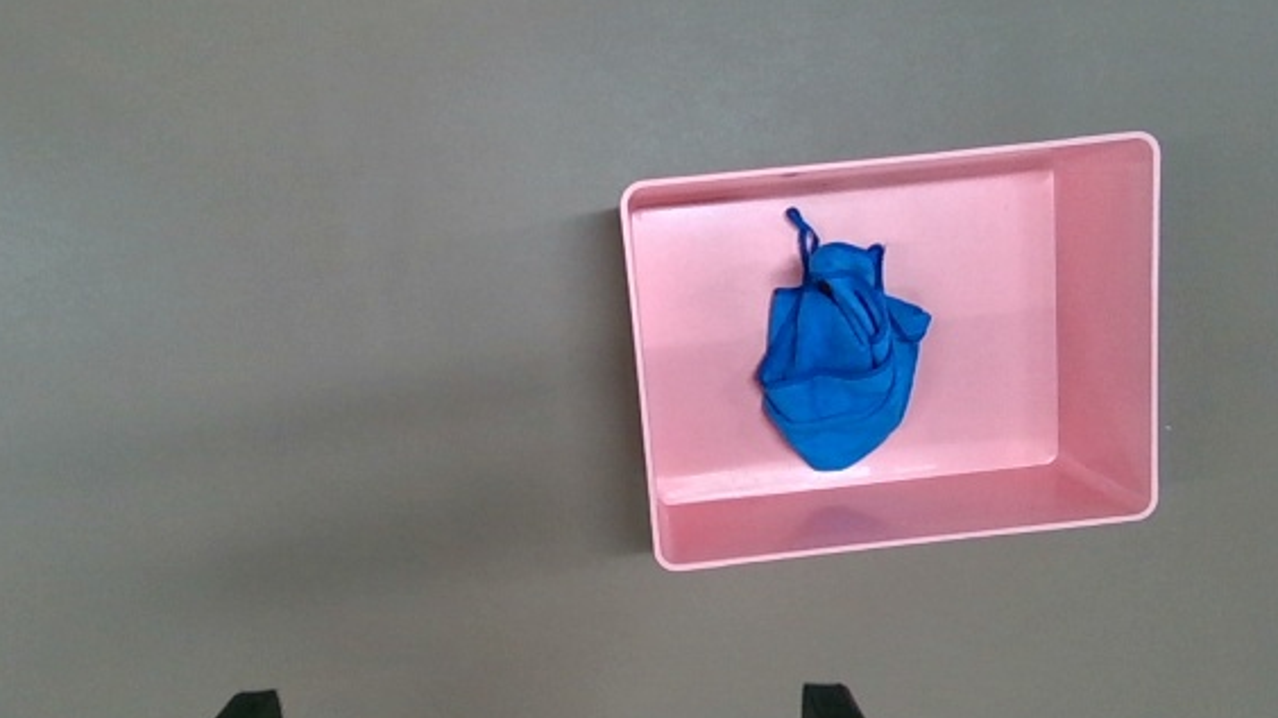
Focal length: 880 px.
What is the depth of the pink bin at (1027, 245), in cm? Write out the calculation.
Physical span ≈ 33.1 cm
Opposite edges: (640, 377), (1156, 326)
Span in the image = √((1156 - 640)² + (377 - 326)²) = 519 px
Depth = focal length · physical span / span in the image = 880 · 33.1 / 519 = 56.1 cm
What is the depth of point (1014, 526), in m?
0.567
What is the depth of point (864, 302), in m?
0.598
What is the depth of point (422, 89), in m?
0.592
